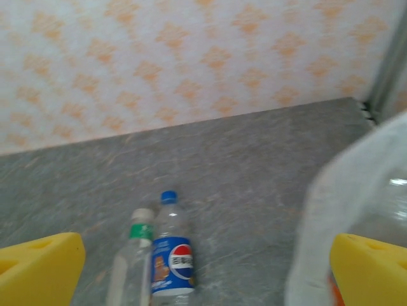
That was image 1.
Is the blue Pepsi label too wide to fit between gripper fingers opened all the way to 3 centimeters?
Yes.
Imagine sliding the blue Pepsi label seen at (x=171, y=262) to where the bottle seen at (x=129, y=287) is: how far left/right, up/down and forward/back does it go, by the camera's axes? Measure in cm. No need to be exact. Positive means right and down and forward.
[-7, +4, +1]
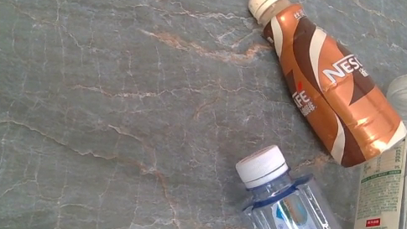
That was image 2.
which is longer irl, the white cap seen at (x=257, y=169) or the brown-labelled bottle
brown-labelled bottle
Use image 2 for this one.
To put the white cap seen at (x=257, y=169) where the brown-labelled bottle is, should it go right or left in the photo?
right
